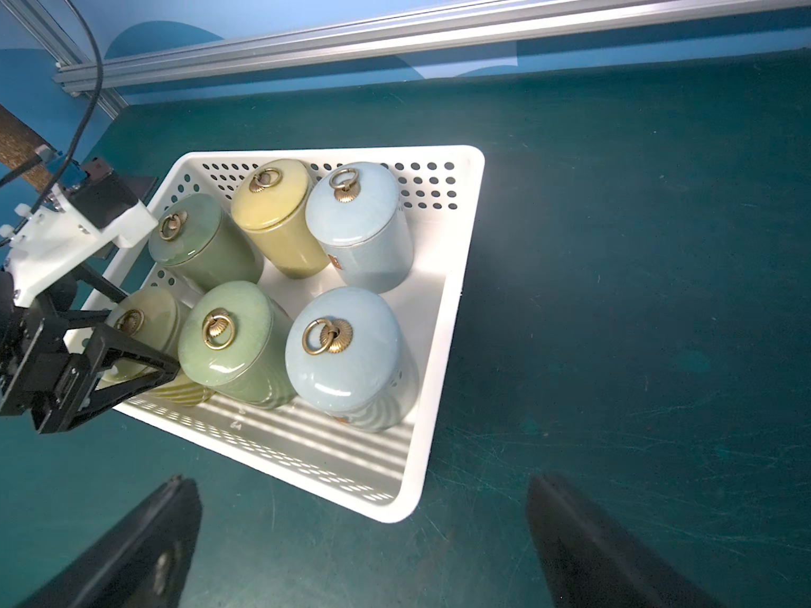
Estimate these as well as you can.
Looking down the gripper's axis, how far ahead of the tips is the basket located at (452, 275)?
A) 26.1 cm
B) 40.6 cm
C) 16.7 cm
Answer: C
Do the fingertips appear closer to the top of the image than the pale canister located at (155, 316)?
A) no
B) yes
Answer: A
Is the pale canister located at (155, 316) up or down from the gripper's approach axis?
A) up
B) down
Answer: B
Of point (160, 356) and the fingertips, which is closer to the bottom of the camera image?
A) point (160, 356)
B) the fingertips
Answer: B
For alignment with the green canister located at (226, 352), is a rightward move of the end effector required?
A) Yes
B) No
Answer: B
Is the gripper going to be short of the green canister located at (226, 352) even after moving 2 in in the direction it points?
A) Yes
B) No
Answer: A
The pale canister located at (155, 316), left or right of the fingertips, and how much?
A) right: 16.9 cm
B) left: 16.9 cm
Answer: B
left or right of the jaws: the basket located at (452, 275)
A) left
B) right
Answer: B
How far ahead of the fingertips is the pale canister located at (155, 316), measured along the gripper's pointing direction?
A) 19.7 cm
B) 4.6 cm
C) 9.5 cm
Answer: A
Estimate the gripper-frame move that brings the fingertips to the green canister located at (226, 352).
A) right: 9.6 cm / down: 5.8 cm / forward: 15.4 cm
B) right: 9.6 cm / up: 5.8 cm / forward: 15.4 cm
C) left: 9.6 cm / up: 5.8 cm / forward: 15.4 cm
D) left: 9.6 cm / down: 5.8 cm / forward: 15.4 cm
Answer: D
